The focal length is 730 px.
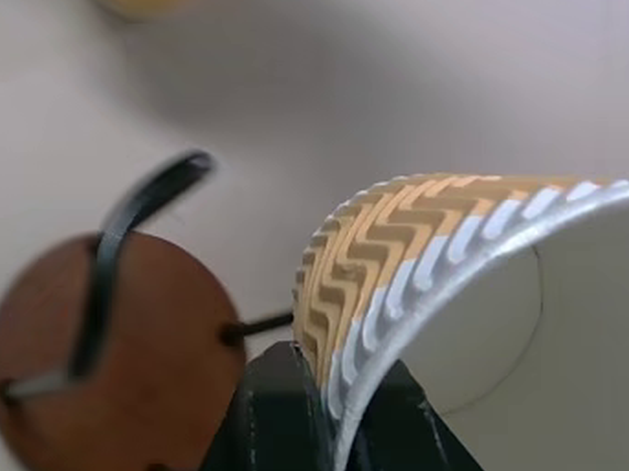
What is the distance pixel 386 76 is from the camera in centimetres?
39.3

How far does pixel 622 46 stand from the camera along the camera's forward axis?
0.516 m

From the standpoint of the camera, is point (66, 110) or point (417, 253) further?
point (66, 110)

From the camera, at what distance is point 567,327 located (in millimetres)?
134

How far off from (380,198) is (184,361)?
20.0 centimetres

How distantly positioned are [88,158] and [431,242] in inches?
9.53

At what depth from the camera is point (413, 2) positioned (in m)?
0.417

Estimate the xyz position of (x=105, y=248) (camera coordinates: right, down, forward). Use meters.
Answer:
(-0.046, 0.003, 0.157)

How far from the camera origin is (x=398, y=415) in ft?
0.233

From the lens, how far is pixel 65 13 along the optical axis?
304 millimetres

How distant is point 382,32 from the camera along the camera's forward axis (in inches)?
15.72

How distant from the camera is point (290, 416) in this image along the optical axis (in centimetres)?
6.9

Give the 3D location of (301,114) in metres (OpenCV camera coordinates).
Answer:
(-0.007, -0.058, 0.358)

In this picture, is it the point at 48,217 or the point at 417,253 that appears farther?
the point at 48,217

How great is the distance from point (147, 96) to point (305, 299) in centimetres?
23.9

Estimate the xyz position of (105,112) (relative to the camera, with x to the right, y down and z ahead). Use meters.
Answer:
(-0.089, -0.052, 0.304)

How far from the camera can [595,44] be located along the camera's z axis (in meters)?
0.500

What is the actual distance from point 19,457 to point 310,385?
217 millimetres

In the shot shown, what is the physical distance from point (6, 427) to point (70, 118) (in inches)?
5.03

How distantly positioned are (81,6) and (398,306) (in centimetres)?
28.0
